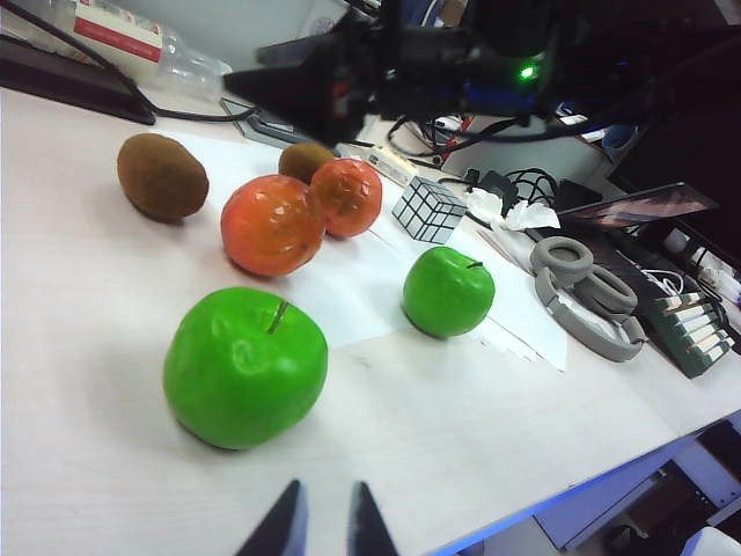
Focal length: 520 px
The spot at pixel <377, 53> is 184 mm above the table.
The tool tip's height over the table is 152 mm.
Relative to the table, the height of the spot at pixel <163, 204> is 19 mm.
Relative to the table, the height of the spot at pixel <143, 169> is 32 mm.
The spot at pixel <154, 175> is 33 mm above the table.
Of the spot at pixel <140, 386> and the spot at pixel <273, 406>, the spot at pixel <140, 386> is lower.
